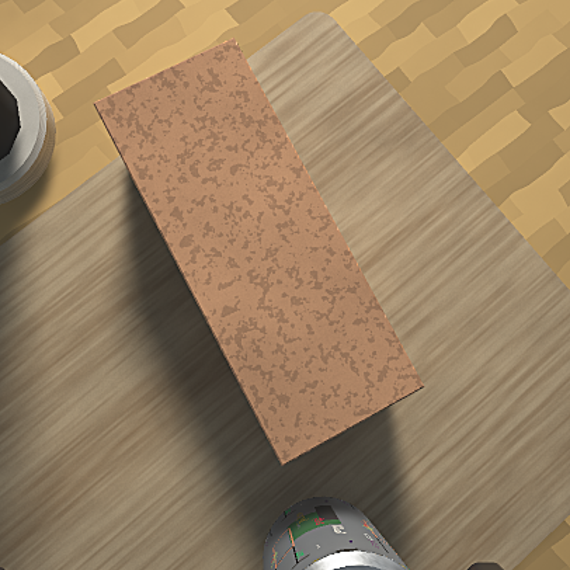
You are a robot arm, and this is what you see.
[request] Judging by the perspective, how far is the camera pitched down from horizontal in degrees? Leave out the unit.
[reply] 82
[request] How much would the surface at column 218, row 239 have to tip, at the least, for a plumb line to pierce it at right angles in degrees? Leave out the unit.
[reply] 0
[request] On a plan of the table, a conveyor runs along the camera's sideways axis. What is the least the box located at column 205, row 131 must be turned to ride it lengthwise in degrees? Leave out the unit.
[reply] 62
